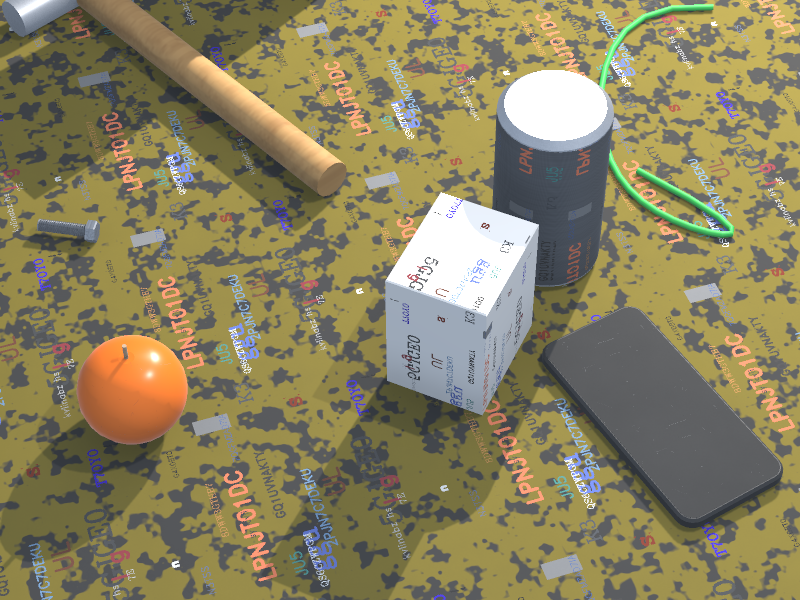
### How much more distant from the viewpoint is point (668,7) than the box @ (460,302)?
285mm

### How far away from the viewer does the bolt @ (71,228) sit?
1145mm

### Along the viewing direction, how far away is the can @ (555,167)?
1041mm

### Roughly how far is the can @ (555,167) from the bolt @ (71,228) in the actual scene?
308mm

